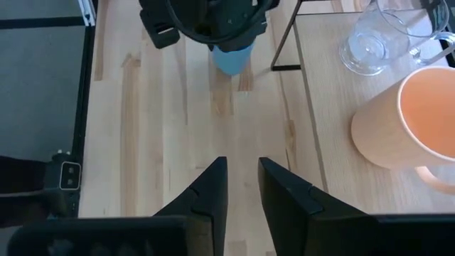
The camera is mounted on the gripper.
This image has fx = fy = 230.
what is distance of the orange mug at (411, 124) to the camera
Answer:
The camera is 25.6 centimetres from the orange mug at (411, 124).
